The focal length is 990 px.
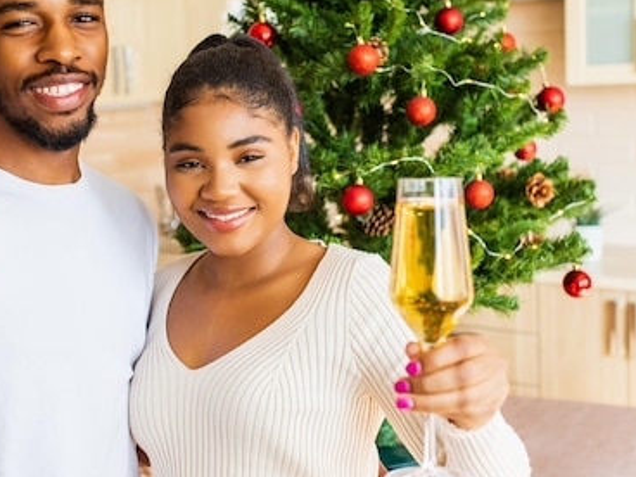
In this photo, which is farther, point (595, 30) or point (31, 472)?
point (595, 30)

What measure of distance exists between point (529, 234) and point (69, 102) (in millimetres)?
925

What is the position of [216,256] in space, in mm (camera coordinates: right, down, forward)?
(-142, 25, 1391)

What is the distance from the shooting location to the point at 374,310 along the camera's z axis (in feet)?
3.95

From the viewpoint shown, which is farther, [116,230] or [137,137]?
[137,137]

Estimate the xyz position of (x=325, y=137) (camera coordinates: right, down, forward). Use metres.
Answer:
(0.01, -0.18, 1.80)

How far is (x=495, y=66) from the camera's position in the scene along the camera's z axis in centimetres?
180

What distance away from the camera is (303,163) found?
1.46m

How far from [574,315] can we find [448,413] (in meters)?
2.81

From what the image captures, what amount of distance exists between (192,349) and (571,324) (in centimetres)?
263

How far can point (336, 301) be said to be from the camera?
4.02ft

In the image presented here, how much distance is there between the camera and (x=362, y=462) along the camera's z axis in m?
1.25

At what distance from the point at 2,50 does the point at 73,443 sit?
19.9 inches

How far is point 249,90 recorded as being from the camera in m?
1.28

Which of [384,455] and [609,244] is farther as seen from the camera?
[609,244]

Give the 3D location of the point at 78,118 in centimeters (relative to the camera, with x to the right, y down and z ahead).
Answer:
(-32, -16, 130)

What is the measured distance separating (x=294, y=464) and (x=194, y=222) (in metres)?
0.33

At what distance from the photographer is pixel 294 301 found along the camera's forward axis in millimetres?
1271

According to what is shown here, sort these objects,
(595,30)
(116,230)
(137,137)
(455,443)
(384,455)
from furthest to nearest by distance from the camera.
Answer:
(137,137)
(595,30)
(384,455)
(116,230)
(455,443)

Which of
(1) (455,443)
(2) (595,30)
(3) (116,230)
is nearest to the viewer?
(1) (455,443)

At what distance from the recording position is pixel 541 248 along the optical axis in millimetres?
1819

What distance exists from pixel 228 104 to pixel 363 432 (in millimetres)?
448

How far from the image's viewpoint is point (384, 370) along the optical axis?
1179mm
